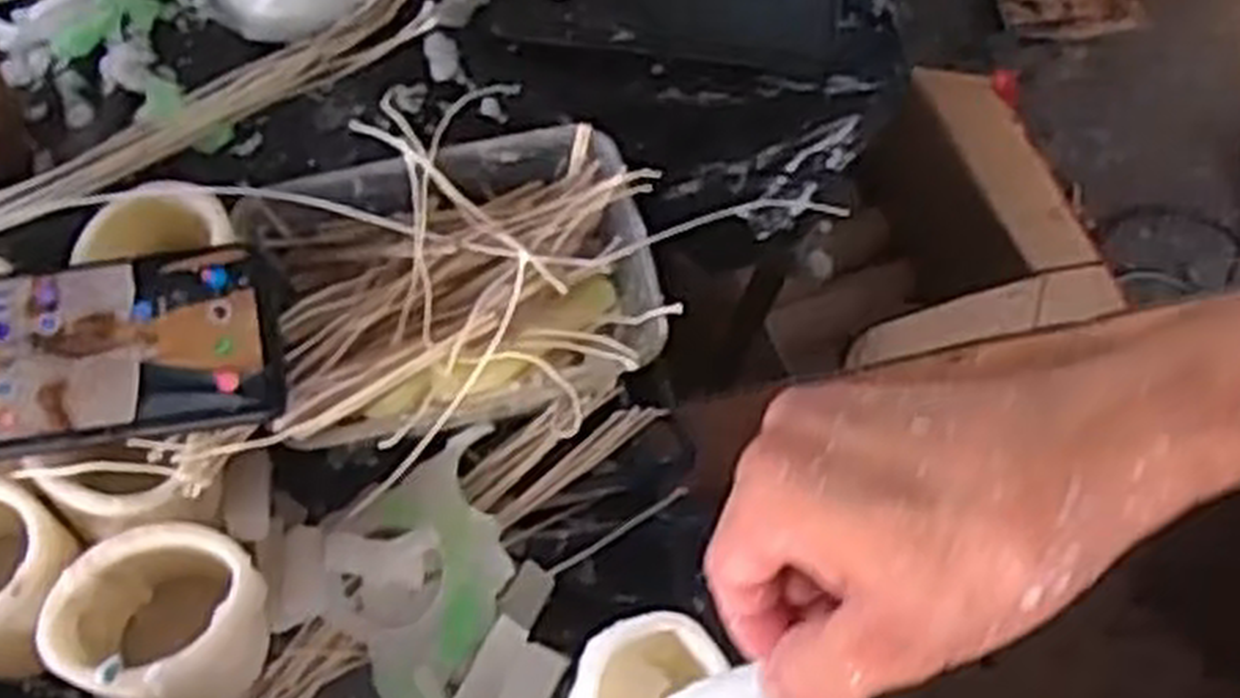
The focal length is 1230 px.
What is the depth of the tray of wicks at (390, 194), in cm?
51.3
